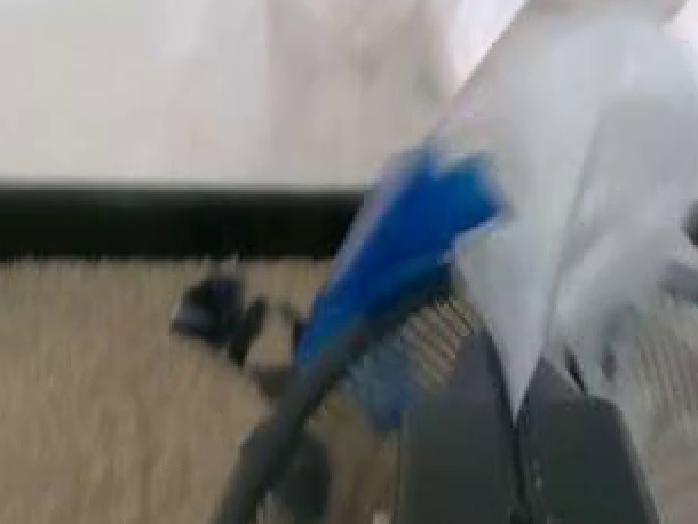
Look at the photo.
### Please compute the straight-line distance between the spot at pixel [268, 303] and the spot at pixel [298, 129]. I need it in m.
0.097m

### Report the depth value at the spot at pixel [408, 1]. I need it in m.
0.359m

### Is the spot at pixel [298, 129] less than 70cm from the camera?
yep

